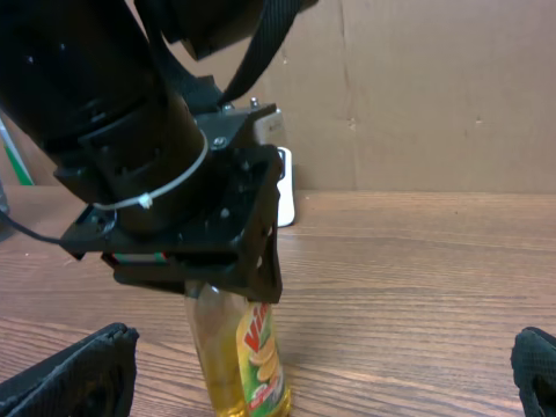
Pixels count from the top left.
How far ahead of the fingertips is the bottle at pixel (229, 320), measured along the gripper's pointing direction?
0.097m
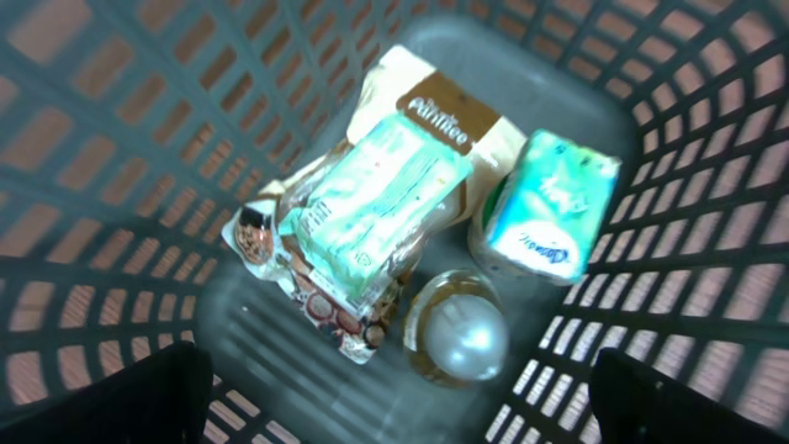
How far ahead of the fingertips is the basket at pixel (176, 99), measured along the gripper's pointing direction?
0.127m
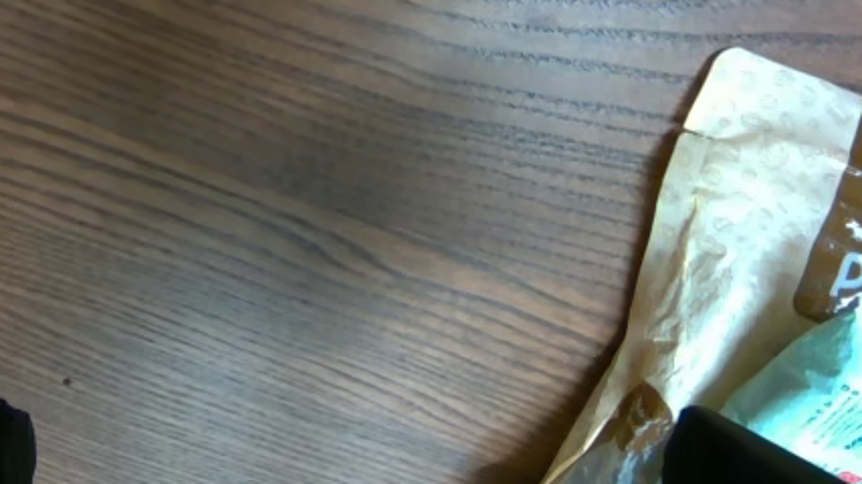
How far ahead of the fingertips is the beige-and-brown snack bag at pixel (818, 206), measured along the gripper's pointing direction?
0.098m
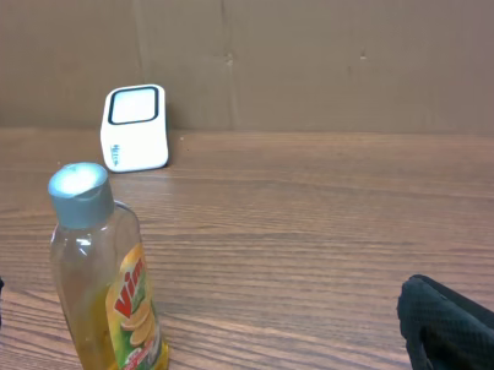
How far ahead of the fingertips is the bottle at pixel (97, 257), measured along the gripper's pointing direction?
0.096m
